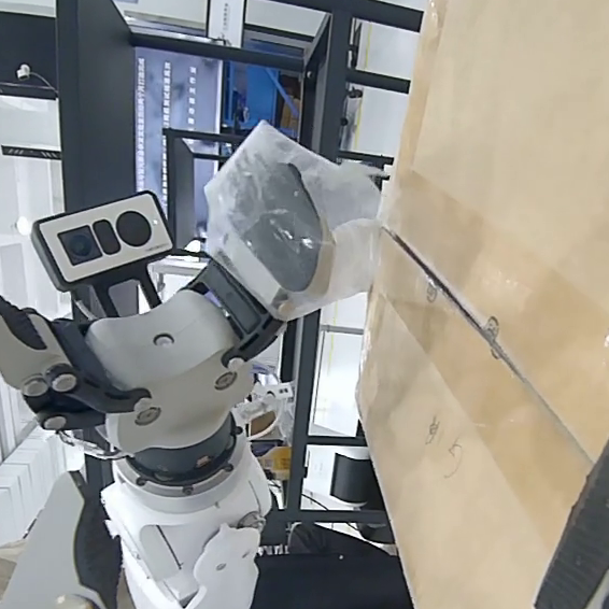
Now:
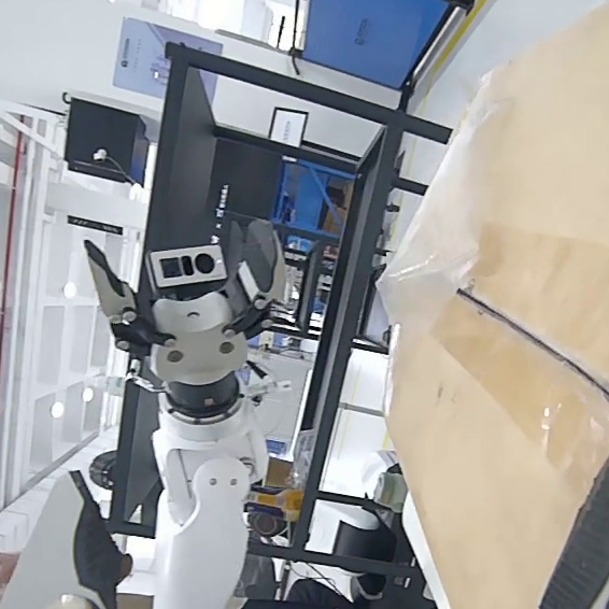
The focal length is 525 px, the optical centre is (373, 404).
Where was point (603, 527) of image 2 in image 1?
on the gripper
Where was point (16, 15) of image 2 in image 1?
out of view
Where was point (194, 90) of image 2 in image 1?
out of view
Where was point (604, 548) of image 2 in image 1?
on the gripper
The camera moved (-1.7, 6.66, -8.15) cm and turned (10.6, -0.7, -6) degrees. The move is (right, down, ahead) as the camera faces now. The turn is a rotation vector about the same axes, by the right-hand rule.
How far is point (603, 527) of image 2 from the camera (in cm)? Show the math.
Match in image 1: it moves with the camera, so can't triangulate
Estimated depth ≈ 8.6 cm
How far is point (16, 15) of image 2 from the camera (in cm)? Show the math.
Match in image 1: out of view, so can't triangulate
Estimated depth ≈ 273.1 cm
